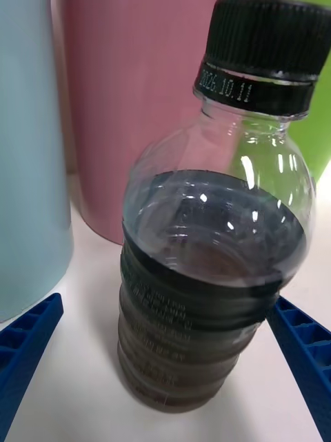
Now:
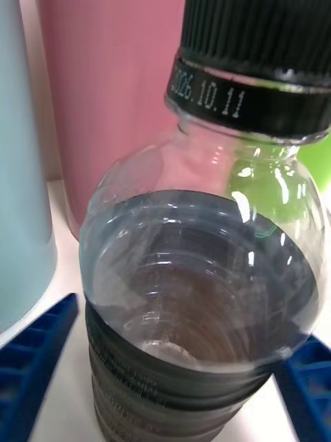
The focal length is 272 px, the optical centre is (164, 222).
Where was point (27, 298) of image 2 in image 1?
[51, 276]
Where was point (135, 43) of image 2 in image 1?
[150, 47]
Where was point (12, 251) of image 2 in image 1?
[42, 231]
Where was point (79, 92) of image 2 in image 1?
[99, 91]
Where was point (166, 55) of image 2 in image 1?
[177, 58]
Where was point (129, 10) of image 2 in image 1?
[146, 19]
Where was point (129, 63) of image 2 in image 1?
[144, 65]
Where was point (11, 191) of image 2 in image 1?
[43, 177]
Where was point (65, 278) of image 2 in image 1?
[82, 261]
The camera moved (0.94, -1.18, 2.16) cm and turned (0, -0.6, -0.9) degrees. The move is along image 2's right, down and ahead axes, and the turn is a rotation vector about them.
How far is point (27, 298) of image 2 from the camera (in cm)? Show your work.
Match in image 1: (51, 276)
Lens distortion: small
Without the rotation = (51, 276) rotated by (0, 0.6, 0.9) degrees = (53, 274)
Parallax in x = 53 - 27 = 26 px
Pixels from centre = 53 - 164 = -111 px
Depth = (focal length · move right - pixels from centre · move ahead) / parallax = (272 · 0.94 - (-111) · 2.16) / 26 = (255.68 - (-239.76)) / 26 = 495.44 / 26 = 19.1 cm
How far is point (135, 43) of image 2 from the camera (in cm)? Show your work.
Match in image 1: (150, 47)
Lens distortion: small
Without the rotation = (150, 47) rotated by (0, 0.6, 0.9) degrees = (156, 47)
Parallax in x = 156 - 135 = 21 px
Pixels from centre = 156 - 164 = -8 px
Depth = (focal length · move right - pixels from centre · move ahead) / parallax = (272 · 0.94 - (-8) · 2.16) / 21 = (255.68 - (-17.28)) / 21 = 272.96 / 21 = 13.0 cm
